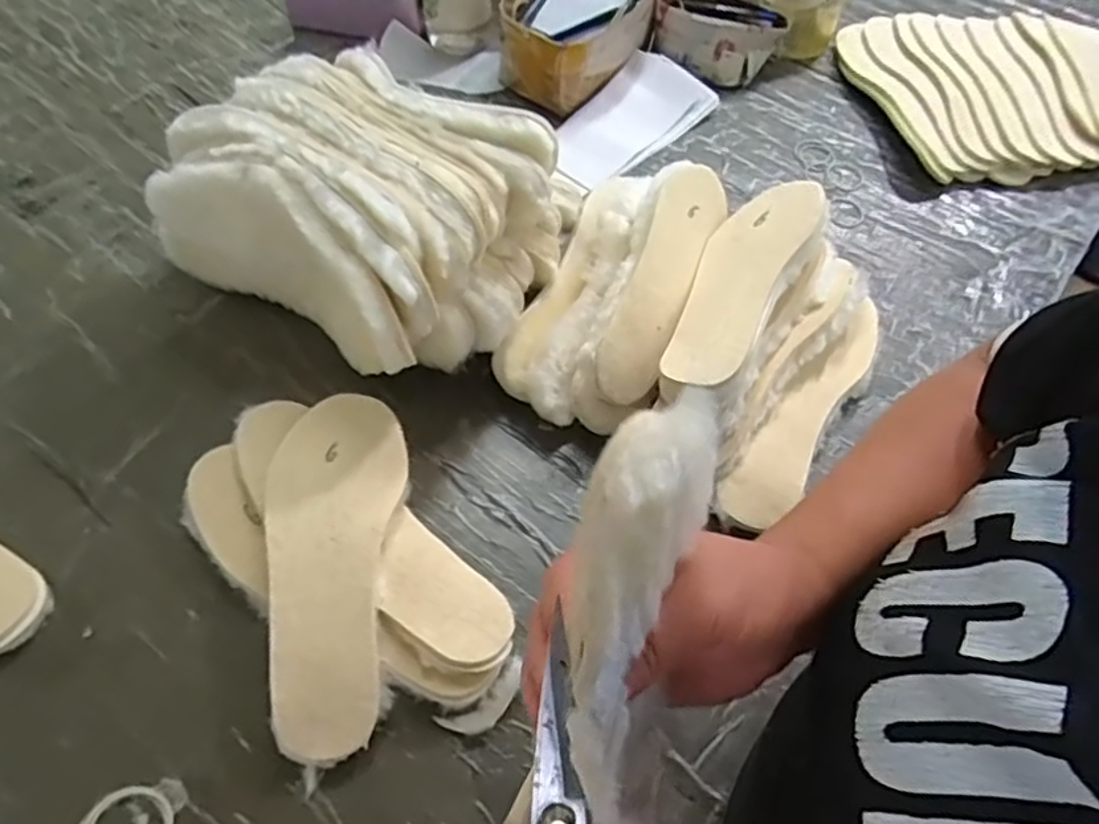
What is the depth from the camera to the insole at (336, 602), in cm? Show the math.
Edges: (348, 394), (302, 765)
Actual size across the line of sight ≈ 27.0 cm
Apparent size = √((348 − 302)² + (765 − 394)²) = 374 px
Focal length ≈ 740 px
Depth = focal length × actual size ÷ apparent size = 740 × 27.0 ÷ 374 = 53.4 cm
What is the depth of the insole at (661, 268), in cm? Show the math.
Edges: (706, 166), (615, 404)
Actual size across the line of sight ≈ 22.3 cm
Apparent size = √((706 − 615)² + (404 − 166)²) = 255 px
Depth = focal length × actual size ÷ apparent size = 740 × 22.3 ÷ 255 = 64.7 cm
